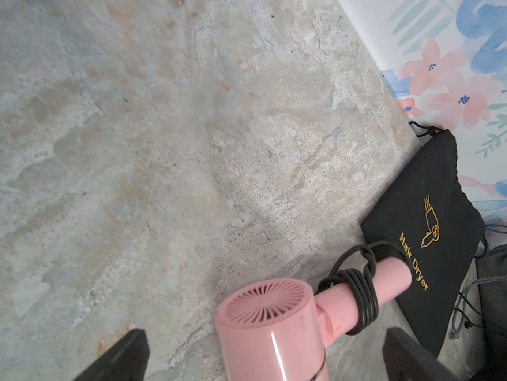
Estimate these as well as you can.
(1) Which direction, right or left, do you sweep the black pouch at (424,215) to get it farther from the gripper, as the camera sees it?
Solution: right
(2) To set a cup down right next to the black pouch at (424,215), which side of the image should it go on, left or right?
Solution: right
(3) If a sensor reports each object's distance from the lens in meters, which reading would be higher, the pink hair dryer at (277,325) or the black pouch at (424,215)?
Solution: the black pouch
